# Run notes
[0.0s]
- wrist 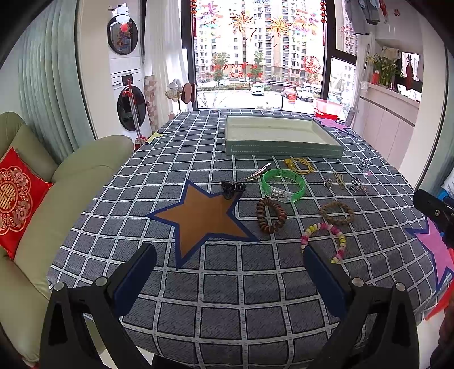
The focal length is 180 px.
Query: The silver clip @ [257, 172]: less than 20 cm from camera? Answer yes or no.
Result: no
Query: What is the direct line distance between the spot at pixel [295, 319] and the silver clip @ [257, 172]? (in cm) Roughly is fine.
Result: 24 cm
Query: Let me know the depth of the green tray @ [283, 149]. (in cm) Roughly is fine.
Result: 36 cm
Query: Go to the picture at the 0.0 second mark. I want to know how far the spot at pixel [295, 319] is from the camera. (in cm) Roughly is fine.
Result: 13 cm
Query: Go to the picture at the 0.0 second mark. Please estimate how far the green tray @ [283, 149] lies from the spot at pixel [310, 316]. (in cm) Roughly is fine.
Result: 32 cm
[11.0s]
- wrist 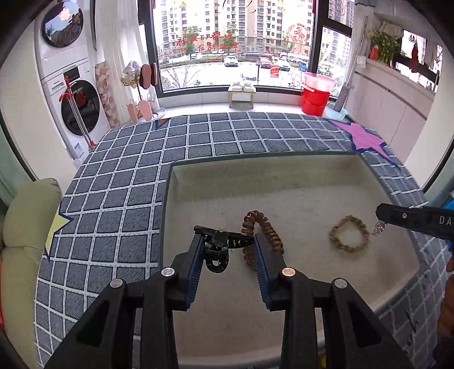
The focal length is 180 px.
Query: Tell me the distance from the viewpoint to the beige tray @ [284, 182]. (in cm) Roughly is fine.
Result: 22 cm
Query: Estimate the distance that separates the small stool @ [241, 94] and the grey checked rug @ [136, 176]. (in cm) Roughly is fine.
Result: 166 cm
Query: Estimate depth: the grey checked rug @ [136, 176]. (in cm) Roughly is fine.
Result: 24 cm
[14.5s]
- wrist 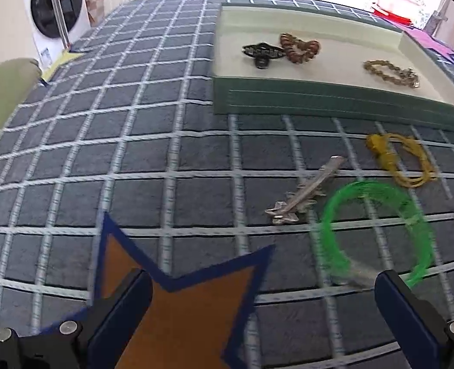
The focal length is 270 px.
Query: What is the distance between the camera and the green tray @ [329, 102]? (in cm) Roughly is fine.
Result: 19 cm
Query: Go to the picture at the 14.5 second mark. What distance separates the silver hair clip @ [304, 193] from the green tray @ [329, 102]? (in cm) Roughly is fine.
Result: 9 cm
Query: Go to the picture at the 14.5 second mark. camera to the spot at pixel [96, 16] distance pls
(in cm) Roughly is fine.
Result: 145 cm
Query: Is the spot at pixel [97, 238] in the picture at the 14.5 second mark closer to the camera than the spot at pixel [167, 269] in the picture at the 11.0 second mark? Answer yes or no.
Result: no
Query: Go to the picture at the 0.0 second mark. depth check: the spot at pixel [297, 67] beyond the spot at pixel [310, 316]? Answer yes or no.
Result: yes
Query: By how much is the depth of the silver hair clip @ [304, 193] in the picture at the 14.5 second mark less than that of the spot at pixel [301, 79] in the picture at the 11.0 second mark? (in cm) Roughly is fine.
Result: 142 cm
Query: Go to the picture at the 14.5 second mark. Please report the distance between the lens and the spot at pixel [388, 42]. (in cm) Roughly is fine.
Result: 31 cm
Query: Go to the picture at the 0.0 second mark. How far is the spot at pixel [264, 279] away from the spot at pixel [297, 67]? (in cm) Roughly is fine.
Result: 239 cm
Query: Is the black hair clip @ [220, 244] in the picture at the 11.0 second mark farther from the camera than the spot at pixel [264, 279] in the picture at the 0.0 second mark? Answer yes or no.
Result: no
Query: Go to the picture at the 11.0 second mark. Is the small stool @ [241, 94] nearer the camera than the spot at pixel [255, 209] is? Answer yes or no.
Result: no
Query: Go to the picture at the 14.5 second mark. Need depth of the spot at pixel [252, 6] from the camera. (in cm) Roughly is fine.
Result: 30 cm
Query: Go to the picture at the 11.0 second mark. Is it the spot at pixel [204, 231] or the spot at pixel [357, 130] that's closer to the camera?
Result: the spot at pixel [204, 231]
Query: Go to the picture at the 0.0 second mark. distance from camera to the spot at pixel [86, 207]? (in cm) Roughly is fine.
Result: 25 cm
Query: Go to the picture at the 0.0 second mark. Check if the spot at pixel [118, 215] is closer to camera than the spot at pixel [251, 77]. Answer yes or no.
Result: yes
